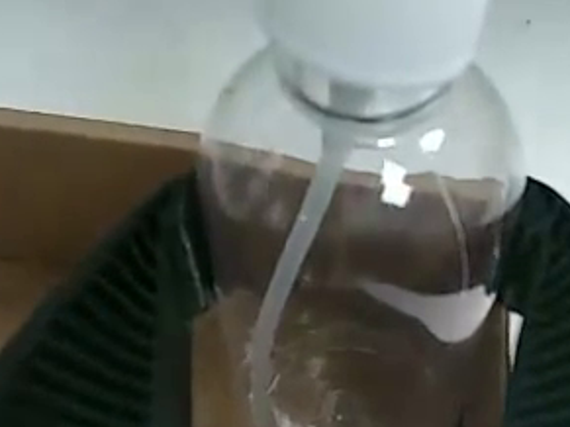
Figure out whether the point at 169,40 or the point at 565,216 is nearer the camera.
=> The point at 565,216
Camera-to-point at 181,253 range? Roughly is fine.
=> 5 inches
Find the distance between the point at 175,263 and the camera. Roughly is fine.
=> 5 inches
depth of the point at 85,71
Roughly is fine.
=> 10 inches
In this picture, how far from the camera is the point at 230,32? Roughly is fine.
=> 10 inches
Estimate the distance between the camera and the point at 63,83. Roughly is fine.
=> 10 inches
